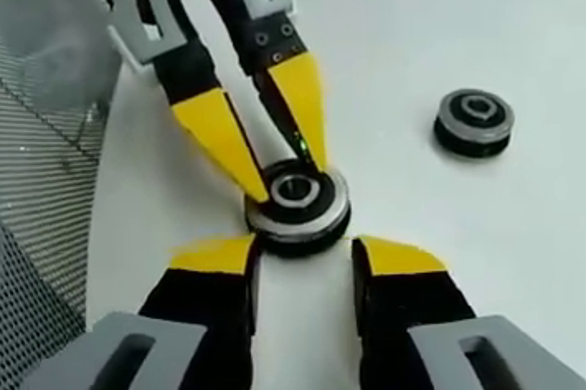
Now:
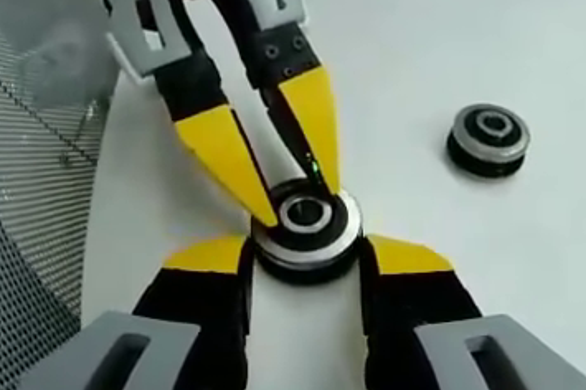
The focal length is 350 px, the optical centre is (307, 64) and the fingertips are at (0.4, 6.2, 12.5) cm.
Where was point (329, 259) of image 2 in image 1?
[317, 232]
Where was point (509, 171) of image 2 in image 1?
[494, 151]
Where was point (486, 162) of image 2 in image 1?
[471, 143]
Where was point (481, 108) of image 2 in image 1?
[466, 92]
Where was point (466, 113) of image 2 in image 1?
[451, 97]
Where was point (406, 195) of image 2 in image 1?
[393, 176]
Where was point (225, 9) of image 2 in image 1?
[219, 2]
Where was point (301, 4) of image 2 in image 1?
out of view
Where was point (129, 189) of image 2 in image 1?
[131, 178]
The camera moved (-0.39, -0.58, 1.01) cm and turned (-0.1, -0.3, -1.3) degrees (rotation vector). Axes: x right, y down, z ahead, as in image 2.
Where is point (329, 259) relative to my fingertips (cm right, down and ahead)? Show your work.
Match in image 1: (317, 232)
Lens distortion: too large to triangulate
Depth by eye: about 10.5 cm
Right of the camera: about 0.7 cm
Down from the camera: about 6.6 cm
Offset = (right, down, depth) - fingertips = (0.7, 6.6, 10.5) - (0.4, 6.2, 12.5) = (0.3, 0.4, -2.0) cm
If I closed now, would that point be between the fingertips? yes
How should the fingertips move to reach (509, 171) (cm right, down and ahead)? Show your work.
Match in image 1: (494, 151)
Lens distortion: too large to triangulate
Depth by eye: about 14.2 cm
Right of the camera: about 9.7 cm
Down from the camera: about 5.1 cm
Offset = (right, down, depth) - fingertips = (9.7, 5.1, 14.2) - (0.4, 6.2, 12.5) = (9.3, -1.1, 1.7) cm
If I closed now, would that point be between the fingertips? no
